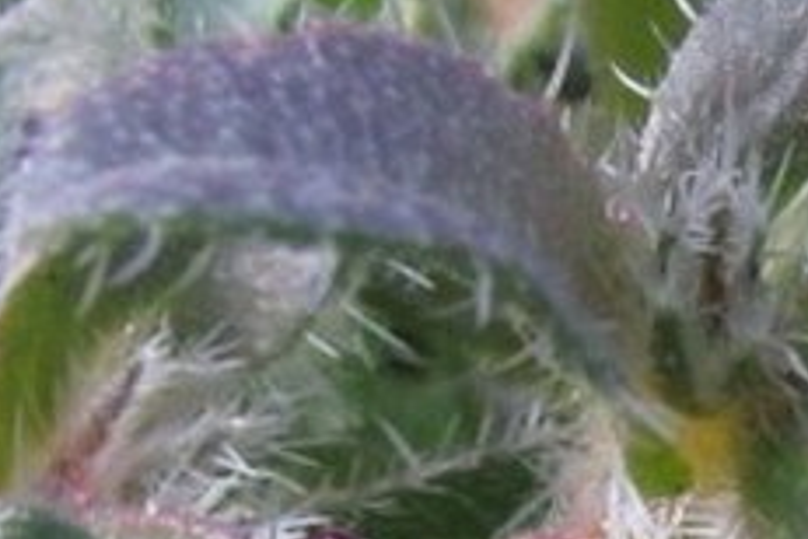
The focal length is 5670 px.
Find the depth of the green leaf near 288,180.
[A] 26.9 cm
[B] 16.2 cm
B
